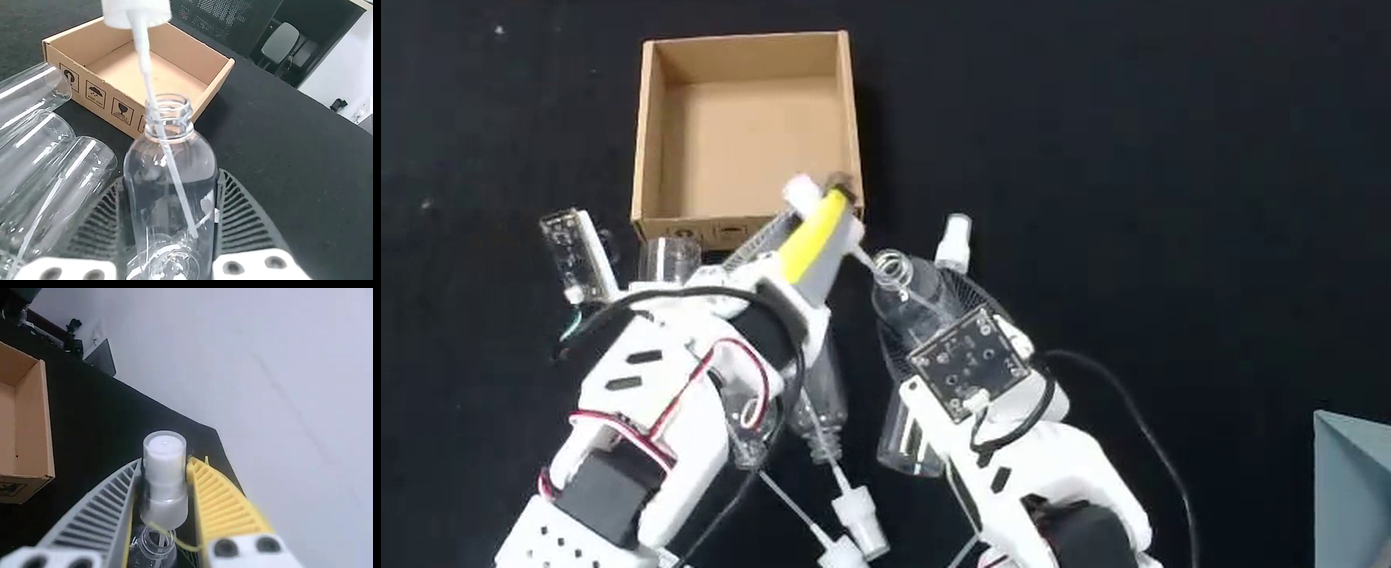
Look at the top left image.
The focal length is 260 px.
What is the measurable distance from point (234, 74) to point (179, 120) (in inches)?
12.12

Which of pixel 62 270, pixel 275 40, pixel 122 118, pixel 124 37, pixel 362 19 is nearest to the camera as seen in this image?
pixel 62 270

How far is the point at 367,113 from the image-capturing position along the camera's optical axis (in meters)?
1.10

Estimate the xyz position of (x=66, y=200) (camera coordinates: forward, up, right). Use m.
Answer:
(0.190, -0.045, -0.084)

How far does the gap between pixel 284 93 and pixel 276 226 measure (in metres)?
0.21

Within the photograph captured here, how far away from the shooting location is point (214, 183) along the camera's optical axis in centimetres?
11.1

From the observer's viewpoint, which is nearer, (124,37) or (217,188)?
(217,188)

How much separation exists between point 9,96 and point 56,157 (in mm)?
64

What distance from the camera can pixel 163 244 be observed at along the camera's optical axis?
11.5 cm

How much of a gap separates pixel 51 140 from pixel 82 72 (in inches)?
2.71

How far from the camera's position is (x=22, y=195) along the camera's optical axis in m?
0.18

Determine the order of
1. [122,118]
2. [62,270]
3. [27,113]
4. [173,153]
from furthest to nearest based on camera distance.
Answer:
[122,118]
[27,113]
[173,153]
[62,270]

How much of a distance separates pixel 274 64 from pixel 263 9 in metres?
0.19

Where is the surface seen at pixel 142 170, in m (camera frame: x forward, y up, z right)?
(0.105, -0.013, -0.016)

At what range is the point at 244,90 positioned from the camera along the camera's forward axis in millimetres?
364

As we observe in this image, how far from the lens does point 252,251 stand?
8.0 cm

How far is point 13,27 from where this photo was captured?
1.003 ft

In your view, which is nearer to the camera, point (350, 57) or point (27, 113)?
point (27, 113)

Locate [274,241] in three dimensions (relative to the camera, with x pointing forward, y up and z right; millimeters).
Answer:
(84, -33, 29)

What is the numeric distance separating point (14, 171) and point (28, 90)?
0.07 metres

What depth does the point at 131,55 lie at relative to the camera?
1.109 ft

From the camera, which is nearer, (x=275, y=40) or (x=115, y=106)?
(x=115, y=106)

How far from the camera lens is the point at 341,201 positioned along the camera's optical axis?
29.3cm
